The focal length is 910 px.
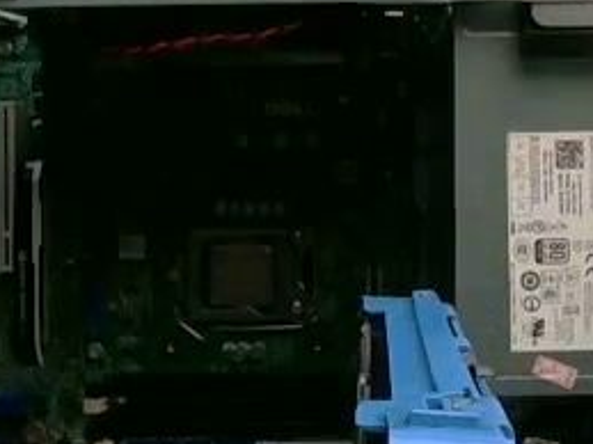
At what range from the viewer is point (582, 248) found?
12.38 inches

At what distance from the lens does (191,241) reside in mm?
466

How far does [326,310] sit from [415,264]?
0.051m

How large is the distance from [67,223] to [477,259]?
0.201 m

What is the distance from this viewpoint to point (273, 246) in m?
0.462

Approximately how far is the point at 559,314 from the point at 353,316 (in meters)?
0.163

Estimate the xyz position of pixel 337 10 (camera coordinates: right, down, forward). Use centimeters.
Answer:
(1.5, -7.5, 31.4)

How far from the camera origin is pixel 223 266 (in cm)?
46.5

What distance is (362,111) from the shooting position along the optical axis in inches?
17.93

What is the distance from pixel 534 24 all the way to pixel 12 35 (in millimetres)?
283

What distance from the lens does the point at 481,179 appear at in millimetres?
316

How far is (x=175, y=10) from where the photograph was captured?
31.0cm

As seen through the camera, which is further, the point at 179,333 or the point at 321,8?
the point at 179,333

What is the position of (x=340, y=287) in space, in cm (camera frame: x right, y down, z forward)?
(2.3, 3.3, 46.5)

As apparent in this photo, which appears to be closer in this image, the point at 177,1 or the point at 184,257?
the point at 177,1

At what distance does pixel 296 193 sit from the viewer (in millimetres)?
461

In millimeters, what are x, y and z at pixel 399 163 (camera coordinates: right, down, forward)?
(53, -30, 457)

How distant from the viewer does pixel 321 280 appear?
0.465 meters

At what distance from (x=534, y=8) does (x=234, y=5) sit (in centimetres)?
10.2

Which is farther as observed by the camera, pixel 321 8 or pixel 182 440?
pixel 182 440

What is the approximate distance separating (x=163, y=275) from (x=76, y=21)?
16.9cm
